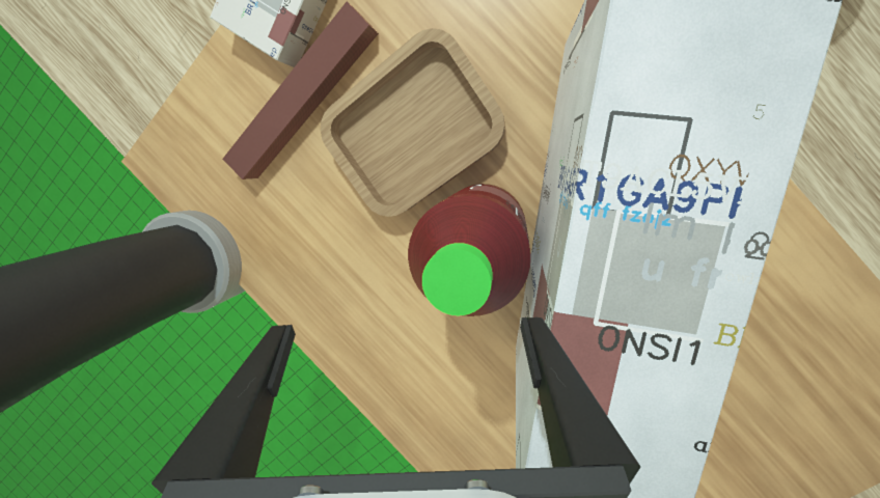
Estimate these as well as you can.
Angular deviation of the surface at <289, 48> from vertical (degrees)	1
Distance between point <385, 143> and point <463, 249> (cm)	17.1
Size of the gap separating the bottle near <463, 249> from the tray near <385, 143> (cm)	1.1
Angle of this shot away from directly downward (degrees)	16
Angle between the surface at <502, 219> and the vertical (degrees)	33
